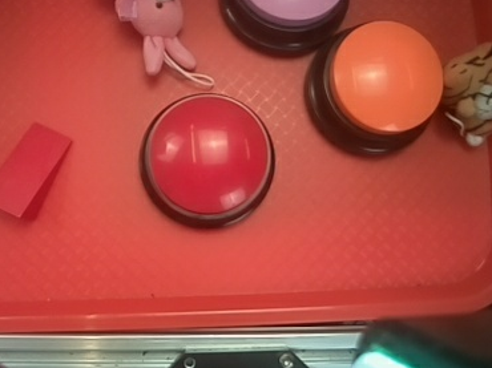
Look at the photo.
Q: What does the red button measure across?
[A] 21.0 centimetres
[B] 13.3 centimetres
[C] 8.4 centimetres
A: C
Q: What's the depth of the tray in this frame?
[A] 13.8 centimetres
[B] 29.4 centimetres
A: B
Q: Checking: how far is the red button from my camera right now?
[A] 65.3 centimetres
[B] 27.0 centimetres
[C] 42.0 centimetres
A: B
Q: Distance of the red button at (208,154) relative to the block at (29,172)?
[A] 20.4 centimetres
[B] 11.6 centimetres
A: B
